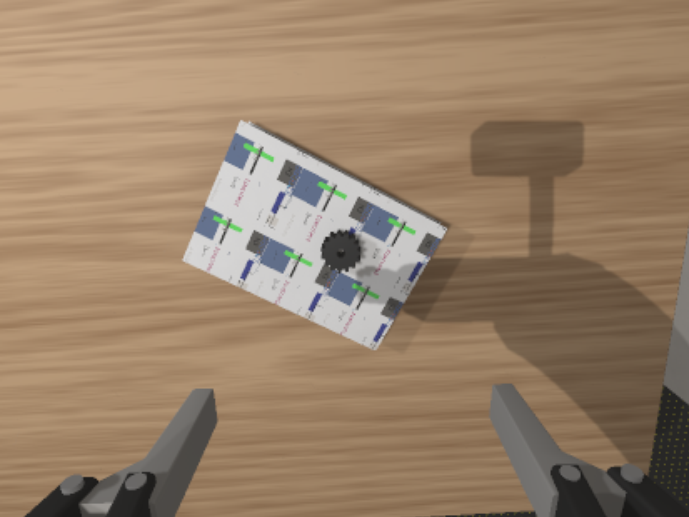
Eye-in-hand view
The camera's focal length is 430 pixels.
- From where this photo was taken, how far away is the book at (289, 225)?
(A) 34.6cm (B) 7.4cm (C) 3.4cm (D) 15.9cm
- A
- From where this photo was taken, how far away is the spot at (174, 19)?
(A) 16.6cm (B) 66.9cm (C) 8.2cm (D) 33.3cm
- D
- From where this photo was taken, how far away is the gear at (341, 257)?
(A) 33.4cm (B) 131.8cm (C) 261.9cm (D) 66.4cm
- A
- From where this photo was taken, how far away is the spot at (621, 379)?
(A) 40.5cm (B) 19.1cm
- A
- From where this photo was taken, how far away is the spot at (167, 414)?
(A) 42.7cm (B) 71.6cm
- A
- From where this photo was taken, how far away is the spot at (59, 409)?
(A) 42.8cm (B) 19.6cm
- A
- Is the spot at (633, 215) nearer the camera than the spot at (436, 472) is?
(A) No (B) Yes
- B
